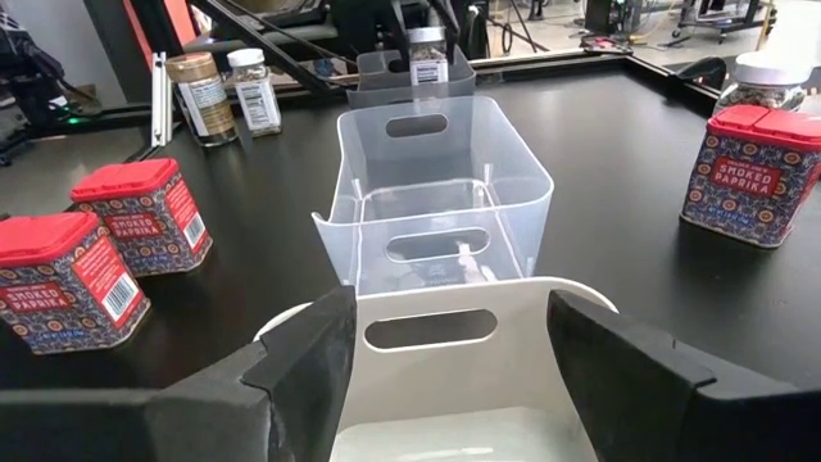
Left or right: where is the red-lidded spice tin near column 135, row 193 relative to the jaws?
Left, judging by the image.
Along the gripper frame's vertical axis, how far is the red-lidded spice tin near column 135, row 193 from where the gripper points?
Move 2.1 centimetres down.
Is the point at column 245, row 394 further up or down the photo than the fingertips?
In the photo, the point at column 245, row 394 appears further down.
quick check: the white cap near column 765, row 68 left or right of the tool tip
I'd say right.
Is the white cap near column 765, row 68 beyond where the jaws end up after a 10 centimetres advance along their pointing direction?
Yes.
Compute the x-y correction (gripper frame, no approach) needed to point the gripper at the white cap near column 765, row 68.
Go 23.6 centimetres right and 6.3 centimetres up.
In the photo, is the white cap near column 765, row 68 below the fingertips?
No.
